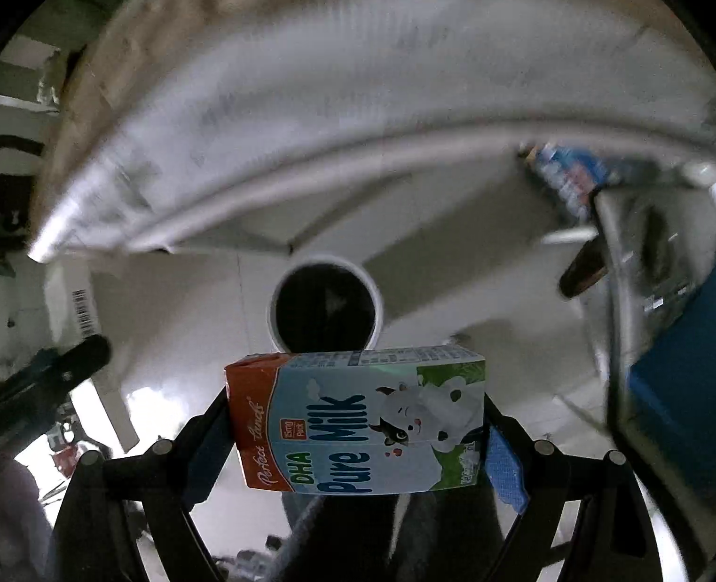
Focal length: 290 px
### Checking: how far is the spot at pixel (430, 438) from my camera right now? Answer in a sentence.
The range from the camera to the spot at pixel (430, 438) is 8.6 cm.

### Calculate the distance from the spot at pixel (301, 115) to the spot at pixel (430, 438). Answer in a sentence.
The spot at pixel (430, 438) lies at a distance from the spot at pixel (301, 115) of about 16.9 cm.

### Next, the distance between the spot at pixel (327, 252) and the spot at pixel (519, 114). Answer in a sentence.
The vector from the spot at pixel (327, 252) to the spot at pixel (519, 114) has a length of 74.6 cm.

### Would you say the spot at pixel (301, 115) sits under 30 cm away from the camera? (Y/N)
Y

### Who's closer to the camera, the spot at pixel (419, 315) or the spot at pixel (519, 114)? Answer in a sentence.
Measured from the camera, the closer of the spot at pixel (419, 315) and the spot at pixel (519, 114) is the spot at pixel (519, 114).

